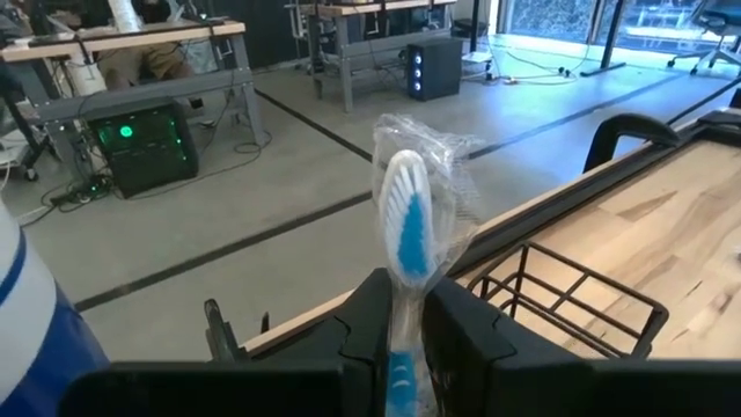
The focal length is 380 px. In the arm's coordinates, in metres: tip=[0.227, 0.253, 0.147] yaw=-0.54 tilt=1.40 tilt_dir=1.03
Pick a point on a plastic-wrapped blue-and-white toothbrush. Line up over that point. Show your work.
Plastic-wrapped blue-and-white toothbrush: at (404, 227)
Going straight down, the gripper lands at: (407, 277)
Error right in the image ≈ -0.002 m
Error up in the image ≈ -0.010 m (measured in the arm's xy plane; from this camera angle, the point appears above the landing spot)
Image right, in the arm's axes = (cos(yaw), sin(yaw)) = (cos(-0.54), sin(-0.54)) = (0.858, -0.514)
Image up, in the arm's axes = (-sin(yaw), cos(yaw)) = (0.514, 0.858)
Move = error right × image right + error up × image up = -0.002 × (0.858, -0.514) + (-0.010) × (0.514, 0.858) = (-0.007, -0.008) m
New position = tip + move = (0.227, 0.253) + (-0.007, -0.008) = (0.220, 0.245) m
Length of the move = √((-0.007)² + (-0.008)²) = 0.011 m
Lined up before moving (within 0.02 m)? 0.011 < 0.02, so yes
